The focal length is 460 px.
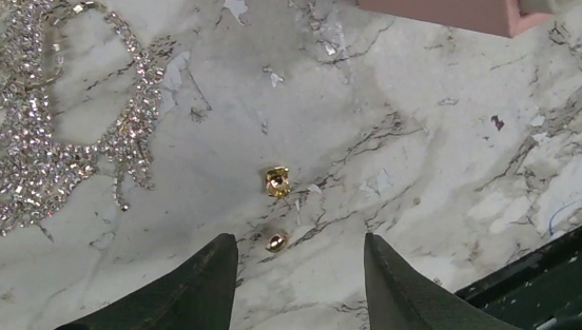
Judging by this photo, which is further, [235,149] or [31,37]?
[235,149]

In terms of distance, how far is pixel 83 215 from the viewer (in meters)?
0.164

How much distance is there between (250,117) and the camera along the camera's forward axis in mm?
170

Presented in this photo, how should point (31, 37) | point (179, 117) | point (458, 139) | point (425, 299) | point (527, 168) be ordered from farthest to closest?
1. point (527, 168)
2. point (458, 139)
3. point (179, 117)
4. point (31, 37)
5. point (425, 299)

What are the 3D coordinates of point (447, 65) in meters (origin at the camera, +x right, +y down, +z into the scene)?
(0.066, -0.042, 0.190)

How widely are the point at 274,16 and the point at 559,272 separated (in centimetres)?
23.9

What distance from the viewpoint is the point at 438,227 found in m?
0.223

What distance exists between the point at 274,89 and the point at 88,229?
0.274 feet

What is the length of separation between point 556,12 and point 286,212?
0.125m

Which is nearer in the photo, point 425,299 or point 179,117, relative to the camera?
point 425,299

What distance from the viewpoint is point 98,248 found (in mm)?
170

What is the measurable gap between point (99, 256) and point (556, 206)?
0.234 metres

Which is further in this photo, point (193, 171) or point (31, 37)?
point (193, 171)

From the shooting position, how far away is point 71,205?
16.1 cm

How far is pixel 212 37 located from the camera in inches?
6.12

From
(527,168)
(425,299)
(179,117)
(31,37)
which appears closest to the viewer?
(425,299)

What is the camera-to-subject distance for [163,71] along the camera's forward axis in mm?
155

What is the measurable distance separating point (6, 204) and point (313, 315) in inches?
5.34

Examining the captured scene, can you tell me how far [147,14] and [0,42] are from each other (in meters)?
0.041

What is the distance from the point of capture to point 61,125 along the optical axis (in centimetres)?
15.1

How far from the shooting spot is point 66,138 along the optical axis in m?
0.153

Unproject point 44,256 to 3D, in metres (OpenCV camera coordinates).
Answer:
(-0.086, 0.032, 0.165)

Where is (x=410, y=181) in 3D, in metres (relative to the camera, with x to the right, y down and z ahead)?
(0.055, 0.008, 0.206)
